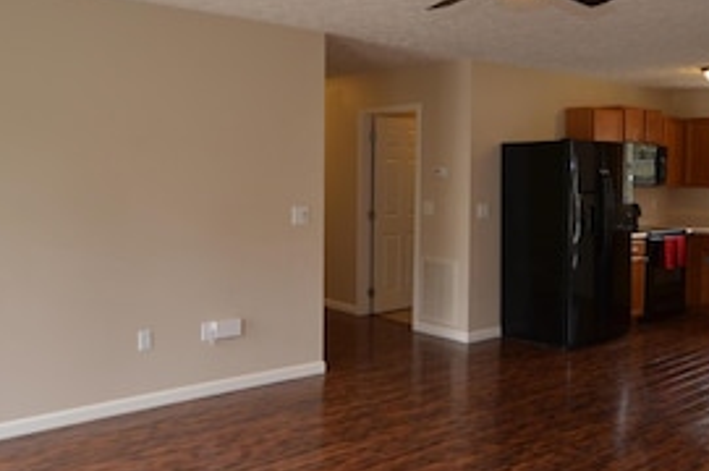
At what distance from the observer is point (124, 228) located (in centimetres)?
453

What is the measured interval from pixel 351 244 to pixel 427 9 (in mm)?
3704

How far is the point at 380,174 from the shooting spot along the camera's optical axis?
24.7ft

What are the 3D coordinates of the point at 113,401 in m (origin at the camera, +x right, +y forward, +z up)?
(-1.36, 4.59, -0.95)

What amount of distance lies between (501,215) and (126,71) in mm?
3476

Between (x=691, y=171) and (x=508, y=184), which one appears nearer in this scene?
(x=508, y=184)

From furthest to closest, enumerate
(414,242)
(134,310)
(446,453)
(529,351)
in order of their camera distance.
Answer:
(414,242) → (529,351) → (134,310) → (446,453)

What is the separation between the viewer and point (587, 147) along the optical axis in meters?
5.97

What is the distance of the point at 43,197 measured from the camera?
426 centimetres

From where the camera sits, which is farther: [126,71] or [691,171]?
[691,171]

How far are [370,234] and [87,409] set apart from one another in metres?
3.64

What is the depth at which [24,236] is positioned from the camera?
4224mm

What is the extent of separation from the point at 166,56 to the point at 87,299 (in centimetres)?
148

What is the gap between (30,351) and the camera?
430 cm

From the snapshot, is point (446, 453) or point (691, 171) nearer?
point (446, 453)

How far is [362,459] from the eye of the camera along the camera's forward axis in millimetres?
3857

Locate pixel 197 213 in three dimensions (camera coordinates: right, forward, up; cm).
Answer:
(-94, 480, 15)

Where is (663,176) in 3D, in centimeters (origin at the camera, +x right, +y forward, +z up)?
(330, 755, 63)

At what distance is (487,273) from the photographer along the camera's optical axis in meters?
6.58

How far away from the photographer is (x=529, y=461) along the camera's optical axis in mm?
3749

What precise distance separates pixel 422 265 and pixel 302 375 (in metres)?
1.91

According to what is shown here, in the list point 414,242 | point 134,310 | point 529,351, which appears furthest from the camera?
point 414,242

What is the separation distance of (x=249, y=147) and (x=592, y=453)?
283 centimetres
